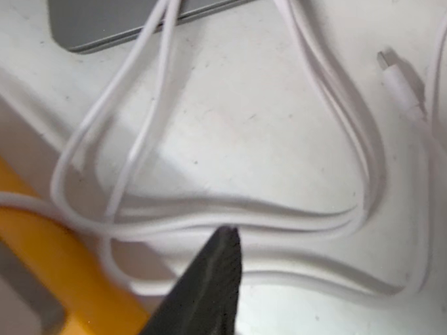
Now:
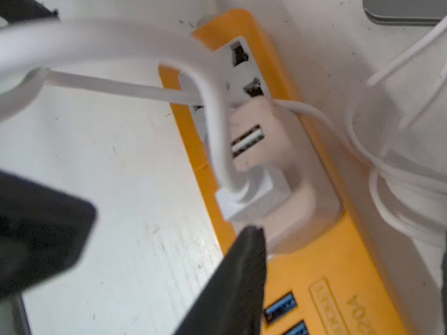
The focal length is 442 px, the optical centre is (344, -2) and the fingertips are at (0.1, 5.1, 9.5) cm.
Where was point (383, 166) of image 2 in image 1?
[111, 230]
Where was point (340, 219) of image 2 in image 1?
[59, 330]
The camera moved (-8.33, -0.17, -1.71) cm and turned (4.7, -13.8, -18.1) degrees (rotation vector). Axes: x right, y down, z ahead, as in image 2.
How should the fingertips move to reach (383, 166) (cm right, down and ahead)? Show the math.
In image 1: (111, 230)
Lens distortion: small
Corrected for the turn = (111, 230) rotated by (-4.7, 13.8, 18.1) degrees = (167, 186)
Disparity in x = 167 - 383 = -216 px
Pixels from centre = 167 - 344 = -177 px
Depth = (focal length * move right - pixels from centre * move ahead) / disparity = (442 * (-8.33) - (-177) * (-1.71)) / (-216) = (-3681.86 - 302.67) / (-216) = -3984.53 / (-216) = 18.4 cm
Right of the camera ~ 1.6 cm
Down from the camera ~ 6.5 cm
From the fingertips = (right, down, depth) - fingertips = (1.6, 6.5, 18.4) - (0.1, 5.1, 9.5) = (1.5, 1.4, 8.9) cm
Would the fingertips close on that exact spot? no
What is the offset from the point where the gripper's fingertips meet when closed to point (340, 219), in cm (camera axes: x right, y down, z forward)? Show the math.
In image 1: (59, 330)
Lens distortion: small
Corrected for the turn = (59, 330) rotated by (-4.7, 13.8, 18.1) degrees = (97, 255)
Disparity in x = 97 - 340 = -243 px
Pixels from centre = 97 - 344 = -247 px
Depth = (focal length * move right - pixels from centre * move ahead) / disparity = (442 * (-8.33) - (-247) * (-1.71)) / (-243) = (-3681.86 - 422.37) / (-243) = -4104.23 / (-243) = 16.9 cm
Right of the camera ~ -0.1 cm
Down from the camera ~ 7.9 cm
From the fingertips = (right, down, depth) - fingertips = (-0.1, 7.9, 16.9) - (0.1, 5.1, 9.5) = (-0.2, 2.8, 7.4) cm
Would the fingertips close on that exact spot? no
